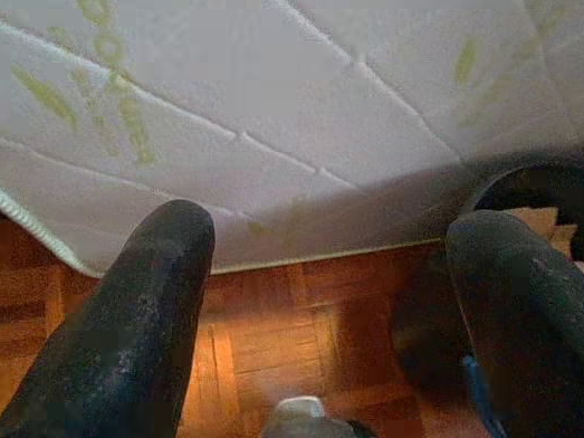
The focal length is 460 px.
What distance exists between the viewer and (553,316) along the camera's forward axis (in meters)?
0.065

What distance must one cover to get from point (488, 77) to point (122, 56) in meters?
0.251

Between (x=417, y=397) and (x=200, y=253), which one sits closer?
(x=200, y=253)

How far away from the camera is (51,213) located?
38.7 cm

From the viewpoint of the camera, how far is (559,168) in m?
0.461

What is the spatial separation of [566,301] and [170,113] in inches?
10.46

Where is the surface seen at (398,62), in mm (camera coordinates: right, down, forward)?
(69, -101, 287)

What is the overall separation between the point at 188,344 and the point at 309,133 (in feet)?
0.944

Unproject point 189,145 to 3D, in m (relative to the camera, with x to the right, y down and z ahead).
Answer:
(-0.075, -0.053, 0.330)

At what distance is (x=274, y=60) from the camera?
263 millimetres

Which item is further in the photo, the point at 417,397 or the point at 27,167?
the point at 417,397

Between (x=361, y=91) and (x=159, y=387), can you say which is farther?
(x=361, y=91)

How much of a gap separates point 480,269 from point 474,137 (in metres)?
0.366

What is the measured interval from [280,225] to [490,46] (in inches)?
13.26

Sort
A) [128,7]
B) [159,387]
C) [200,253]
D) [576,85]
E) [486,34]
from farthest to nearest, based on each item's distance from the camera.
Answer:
[576,85], [486,34], [128,7], [200,253], [159,387]

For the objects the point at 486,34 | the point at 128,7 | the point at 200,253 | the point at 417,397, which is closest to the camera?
the point at 200,253

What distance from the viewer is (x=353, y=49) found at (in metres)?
0.268

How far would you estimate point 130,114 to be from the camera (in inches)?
11.16

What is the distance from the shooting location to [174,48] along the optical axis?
0.785 feet

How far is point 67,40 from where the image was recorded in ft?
0.725

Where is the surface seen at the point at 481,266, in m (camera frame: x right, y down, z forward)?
(0.036, 0.009, 0.085)

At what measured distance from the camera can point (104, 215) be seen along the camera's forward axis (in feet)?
1.341

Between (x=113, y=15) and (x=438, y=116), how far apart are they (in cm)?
25.6
